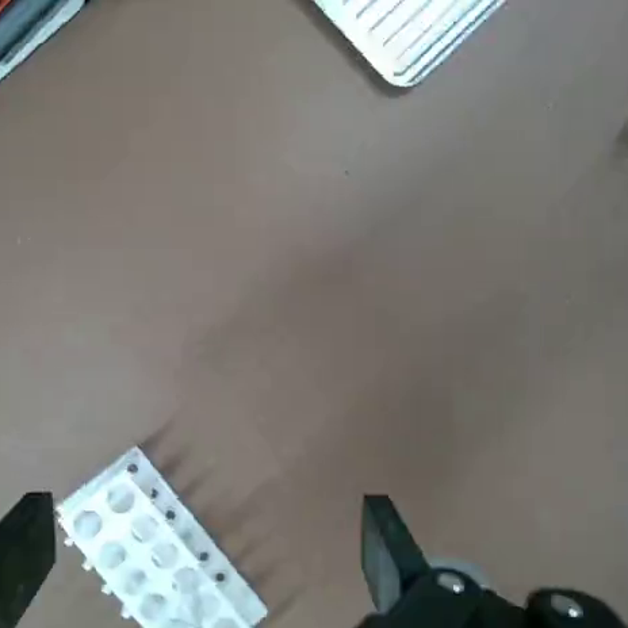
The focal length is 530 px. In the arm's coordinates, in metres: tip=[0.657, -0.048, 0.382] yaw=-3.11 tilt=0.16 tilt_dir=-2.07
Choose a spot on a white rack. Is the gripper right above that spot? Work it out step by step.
White rack: pixel (159, 548)
Where the gripper would land: (206, 386)
Error right in the picture ≈ -0.040 m
Error up in the picture ≈ -0.129 m
Picture right, in the arm's axes = (cos(yaw), sin(yaw)) = (cos(-3.11), sin(-3.11)) = (-1.000, -0.032)
Picture up, in the arm's axes = (-sin(yaw), cos(yaw)) = (0.032, -1.000)
Move = error right · picture right + error up · picture up = -0.040 · (-1.000, -0.032) + (-0.129) · (0.032, -1.000) = (0.036, 0.130) m
Goal = tip + move = (0.657, -0.048) + (0.036, 0.130) = (0.693, 0.082) m
Distance to move = √(0.036² + 0.130²) = 0.135 m
Lined up (within 0.02 m)? 0.135 ≥ 0.02, so no
